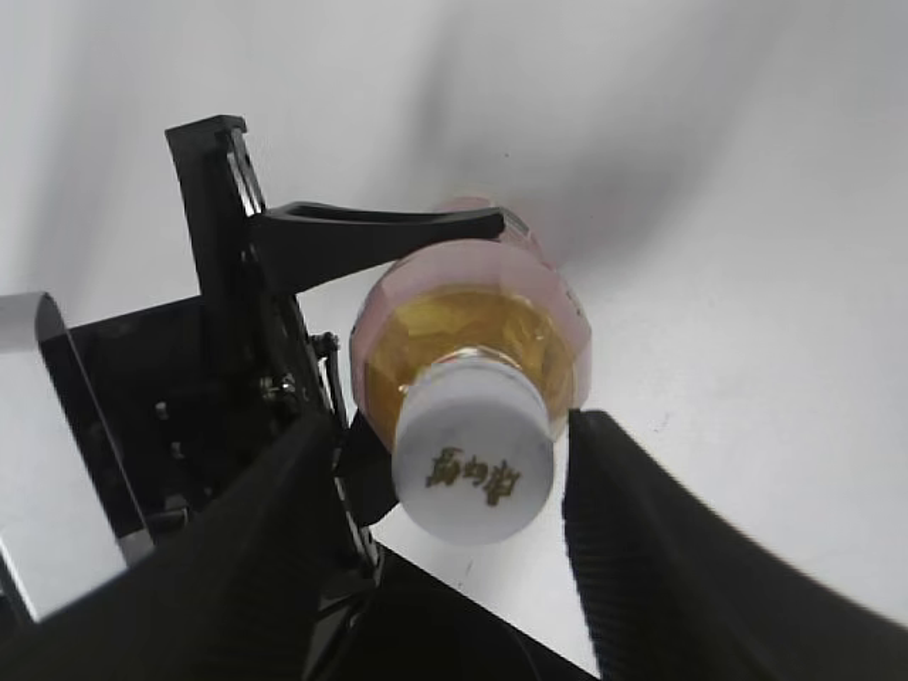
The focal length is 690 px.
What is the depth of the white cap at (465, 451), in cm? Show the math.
Actual size ≈ 2.6 cm
Opposite edges: (395, 451), (552, 451)
Size in the image = 552 - 395 = 157 px
Depth = focal length × actual size / size in the image = 690 × 2.6 / 157 = 11.4 cm
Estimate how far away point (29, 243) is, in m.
0.450
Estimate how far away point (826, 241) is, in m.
0.292
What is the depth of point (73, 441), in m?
0.152
